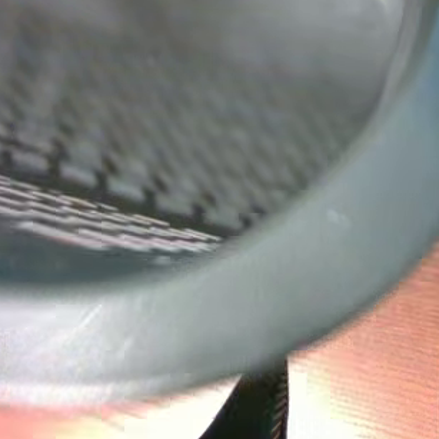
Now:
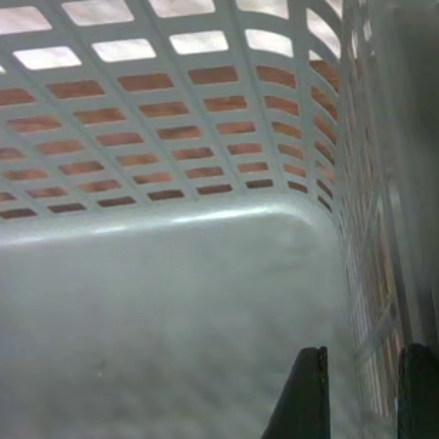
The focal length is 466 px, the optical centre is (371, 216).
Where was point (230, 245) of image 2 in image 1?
[358, 6]
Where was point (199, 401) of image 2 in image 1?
[301, 140]
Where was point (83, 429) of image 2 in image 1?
[192, 137]
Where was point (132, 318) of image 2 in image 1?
[251, 50]
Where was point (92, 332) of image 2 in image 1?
[212, 54]
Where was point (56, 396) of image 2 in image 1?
[171, 103]
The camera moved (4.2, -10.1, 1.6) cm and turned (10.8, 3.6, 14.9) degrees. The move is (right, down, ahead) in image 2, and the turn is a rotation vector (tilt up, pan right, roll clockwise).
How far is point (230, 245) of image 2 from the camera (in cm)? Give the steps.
Same point in image 1: (358, 6)
Lens distortion: small
Without the rotation = (358, 6) rotated by (-10.8, -3.6, -14.9) degrees = (291, 116)
Parallax in y = 116 - 245 = -129 px
Pixels from centre = 116 - 216 = -100 px
Depth = (focal length × move down - pixels from centre × move ahead) / parallax = (466 × (-10.1) - (-100) × 1.6) / (-129) = (-4706.6 - (-160)) / (-129) = -4546.6 / (-129) = 35.2 cm
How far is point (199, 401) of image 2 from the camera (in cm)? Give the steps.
Same point in image 1: (301, 140)
Lens distortion: small
Without the rotation = (301, 140) rotated by (-10.8, -3.6, -14.9) degrees = (266, 252)
Parallax in y = 252 - 401 = -149 px
Pixels from centre = 252 - 216 = 36 px
Depth = (focal length × move down - pixels from centre × move ahead) / parallax = (466 × (-10.1) - 36 × 1.6) / (-149) = (-4706.6 - 57.6) / (-149) = -4764.2 / (-149) = 32.0 cm
